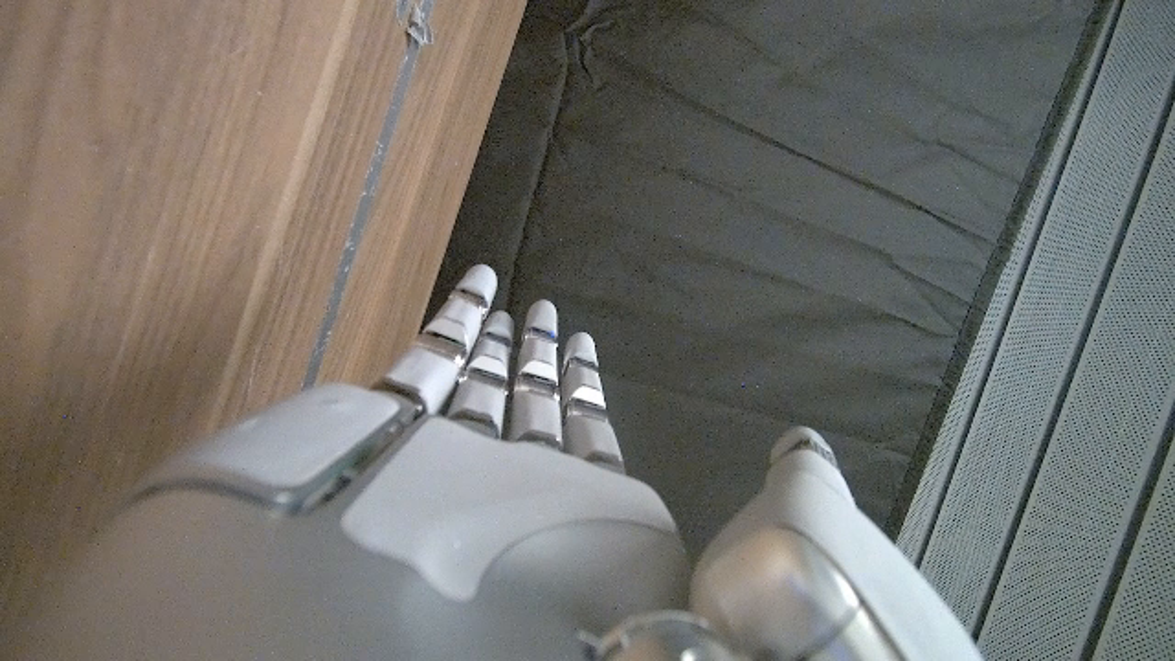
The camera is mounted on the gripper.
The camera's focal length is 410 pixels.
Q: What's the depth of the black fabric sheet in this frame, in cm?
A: 62.5 cm
